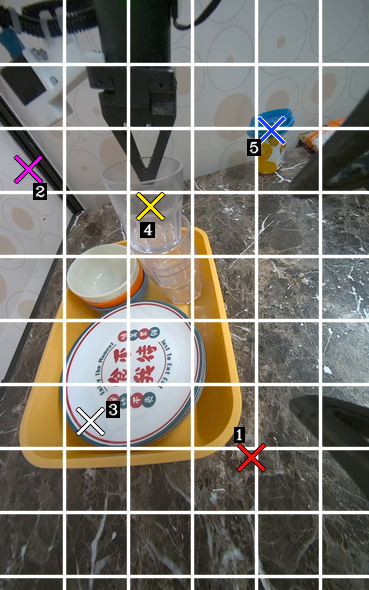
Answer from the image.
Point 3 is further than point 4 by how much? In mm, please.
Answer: 37 mm.
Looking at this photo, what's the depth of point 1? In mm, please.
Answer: 237 mm.
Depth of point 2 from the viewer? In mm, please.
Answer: 601 mm.
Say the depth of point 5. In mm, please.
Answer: 468 mm.
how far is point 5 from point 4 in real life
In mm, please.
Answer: 429 mm.
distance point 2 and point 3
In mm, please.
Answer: 703 mm.
